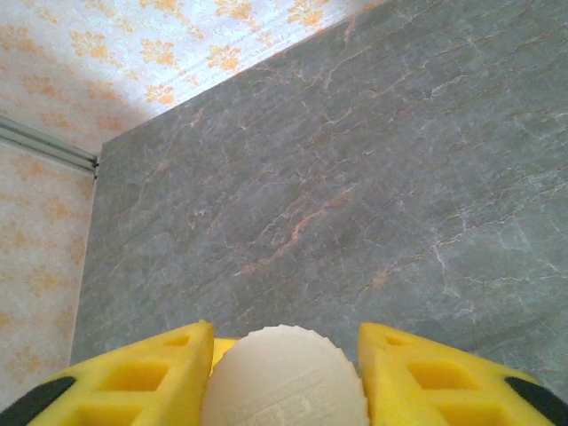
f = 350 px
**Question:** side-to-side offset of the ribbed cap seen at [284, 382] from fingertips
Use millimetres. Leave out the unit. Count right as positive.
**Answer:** -1

